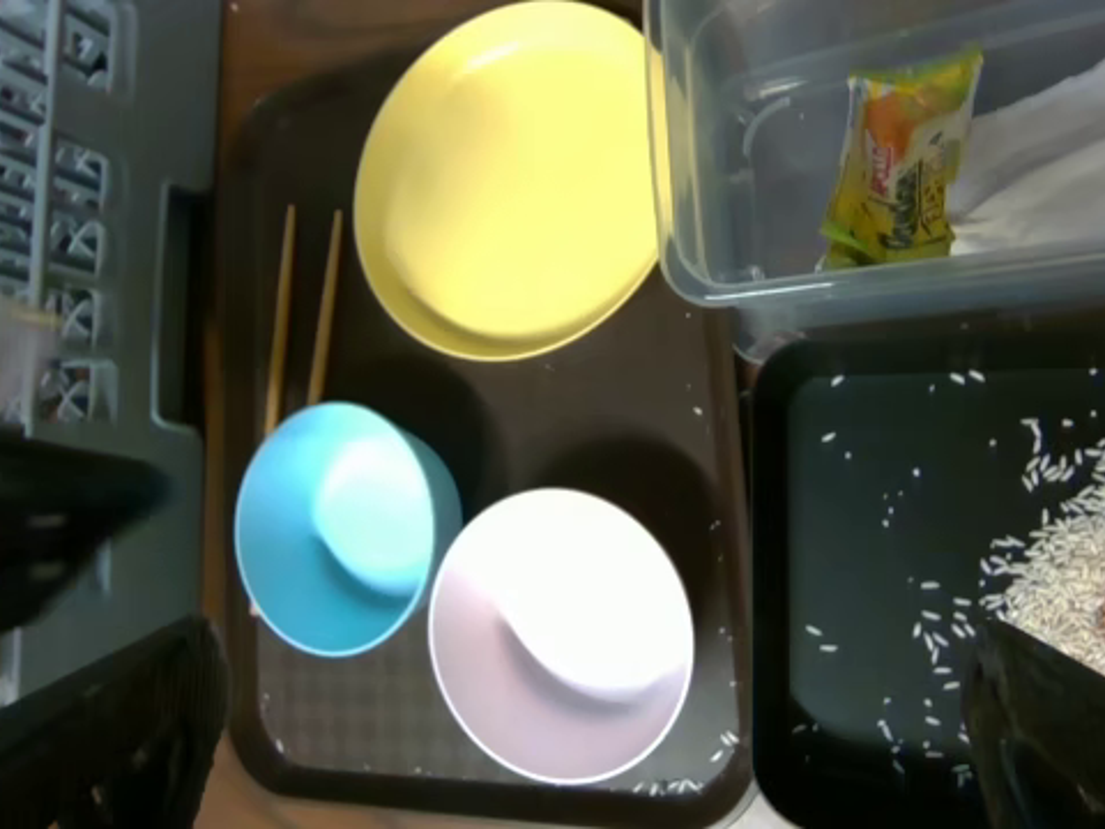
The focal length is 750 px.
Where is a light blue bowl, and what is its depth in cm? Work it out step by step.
Position in the image: (348, 514)
Endpoints: (281, 634), (392, 424)
Size in the image = √((392 - 281)² + (634 - 424)²) = 238 px
Actual size ≈ 11.7 cm
Depth = focal length × actual size / size in the image = 750 × 11.7 / 238 = 36.9 cm
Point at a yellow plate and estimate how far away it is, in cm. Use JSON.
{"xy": [507, 231], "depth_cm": 38.7}
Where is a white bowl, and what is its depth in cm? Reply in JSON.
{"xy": [558, 611], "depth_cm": 35.5}
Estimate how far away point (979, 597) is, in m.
0.293
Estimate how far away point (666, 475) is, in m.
0.346
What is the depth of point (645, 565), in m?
0.336
